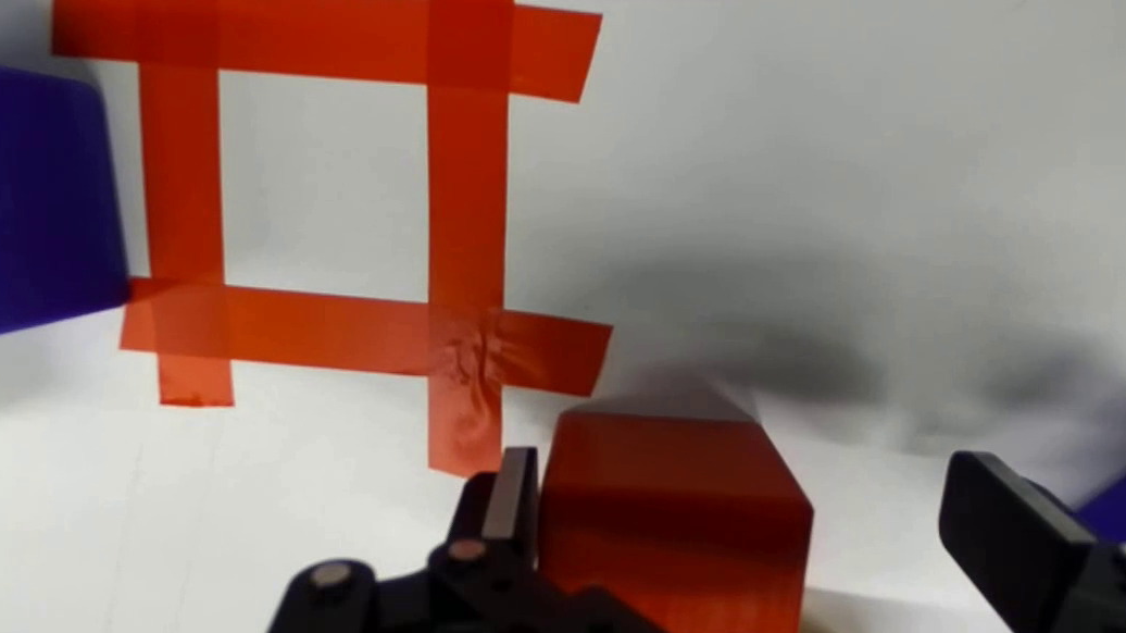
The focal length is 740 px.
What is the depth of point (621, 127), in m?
0.17
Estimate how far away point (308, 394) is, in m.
0.18
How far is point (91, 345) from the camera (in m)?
0.18
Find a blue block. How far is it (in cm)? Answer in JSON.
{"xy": [16, 198], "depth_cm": 14.3}
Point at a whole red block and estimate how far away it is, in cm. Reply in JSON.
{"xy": [675, 520], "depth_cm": 13.7}
